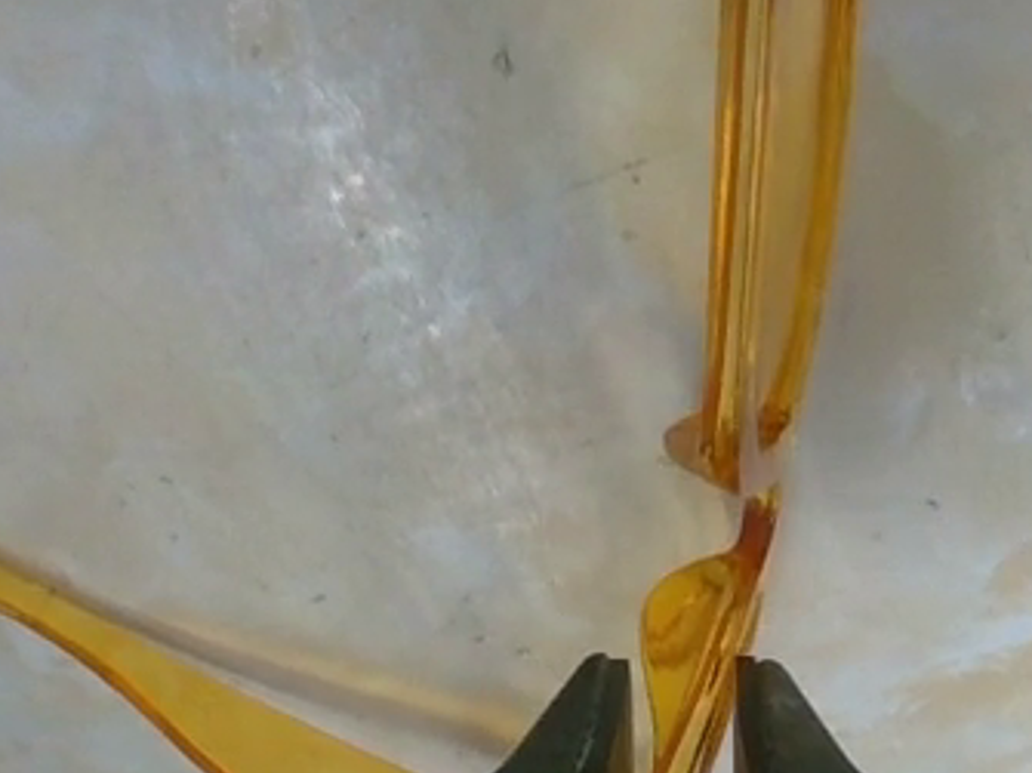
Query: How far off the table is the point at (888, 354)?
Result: around 0.0 centimeters
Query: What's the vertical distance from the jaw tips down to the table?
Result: around 2.8 centimeters
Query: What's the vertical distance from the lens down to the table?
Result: around 14.0 centimeters
